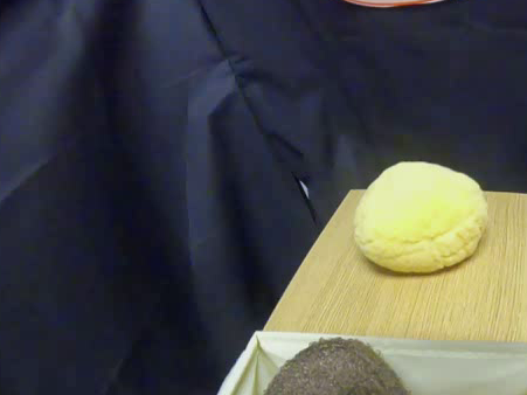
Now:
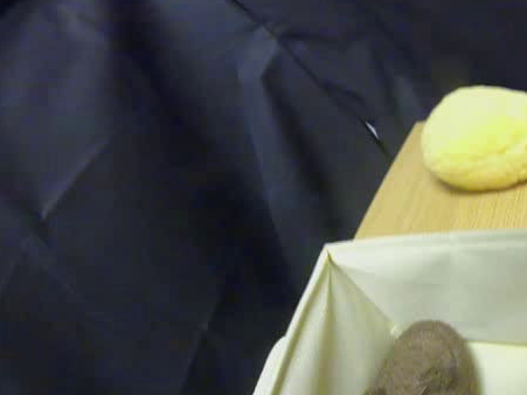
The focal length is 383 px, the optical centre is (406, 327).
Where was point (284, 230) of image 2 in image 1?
[202, 284]
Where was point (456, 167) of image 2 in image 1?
[386, 250]
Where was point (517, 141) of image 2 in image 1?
[449, 228]
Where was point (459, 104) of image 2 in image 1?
[398, 181]
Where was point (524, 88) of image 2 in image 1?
[464, 168]
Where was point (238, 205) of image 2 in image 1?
[161, 249]
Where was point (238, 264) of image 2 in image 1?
[152, 312]
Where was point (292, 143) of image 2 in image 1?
[224, 191]
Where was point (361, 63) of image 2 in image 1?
[309, 118]
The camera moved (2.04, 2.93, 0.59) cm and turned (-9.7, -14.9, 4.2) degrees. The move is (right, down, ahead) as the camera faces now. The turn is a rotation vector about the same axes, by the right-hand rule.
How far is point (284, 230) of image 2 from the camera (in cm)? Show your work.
In image 1: (202, 284)
Lens distortion: too large to triangulate
Depth ~ 90.6 cm
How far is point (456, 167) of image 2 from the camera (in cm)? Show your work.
In image 1: (386, 250)
Lens distortion: too large to triangulate
Depth ~ 40.7 cm
